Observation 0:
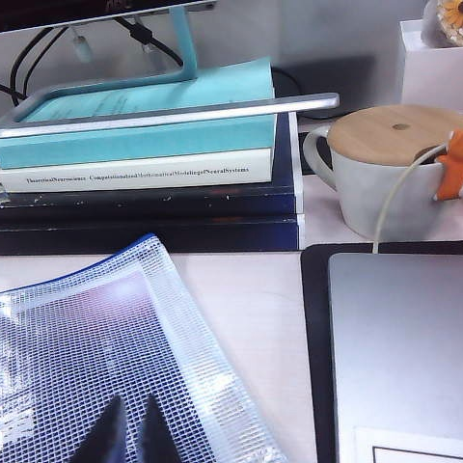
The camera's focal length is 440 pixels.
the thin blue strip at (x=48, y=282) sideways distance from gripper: 107 mm left
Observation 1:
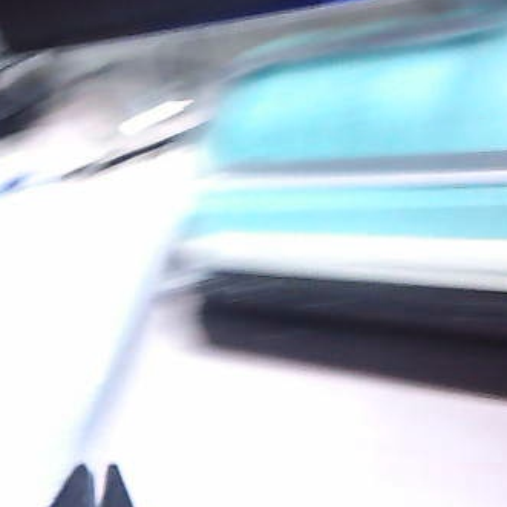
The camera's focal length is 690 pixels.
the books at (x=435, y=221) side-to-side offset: 139 mm right
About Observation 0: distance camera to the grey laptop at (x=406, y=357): 229 mm
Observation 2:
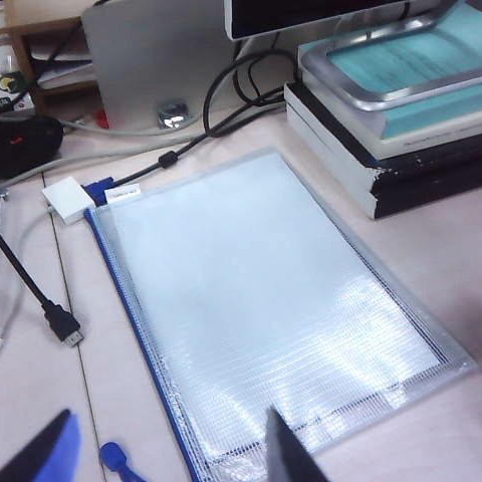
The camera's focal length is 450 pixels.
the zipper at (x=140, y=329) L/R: left
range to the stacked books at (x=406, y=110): 457 mm
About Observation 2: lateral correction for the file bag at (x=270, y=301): right
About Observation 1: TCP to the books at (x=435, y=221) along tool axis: 235 mm
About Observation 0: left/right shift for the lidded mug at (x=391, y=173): 151 mm right
